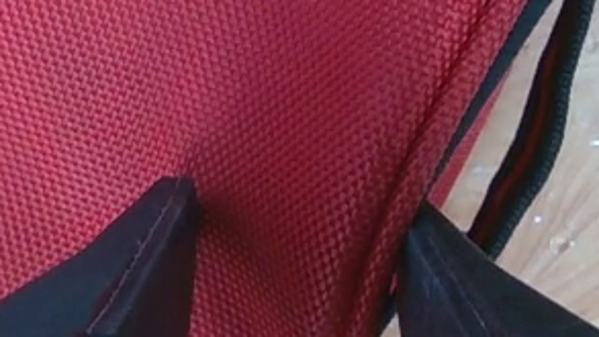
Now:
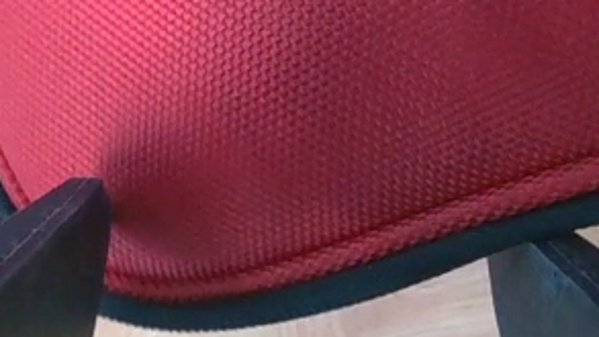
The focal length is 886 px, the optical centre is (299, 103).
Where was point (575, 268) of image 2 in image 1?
on the gripper
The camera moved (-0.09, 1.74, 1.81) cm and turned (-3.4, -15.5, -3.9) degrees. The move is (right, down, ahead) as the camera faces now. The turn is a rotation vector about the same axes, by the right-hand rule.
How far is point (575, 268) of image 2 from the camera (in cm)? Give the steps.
Match in image 1: it moves with the camera, so can't triangulate
Depth by eye ≈ 10.8 cm
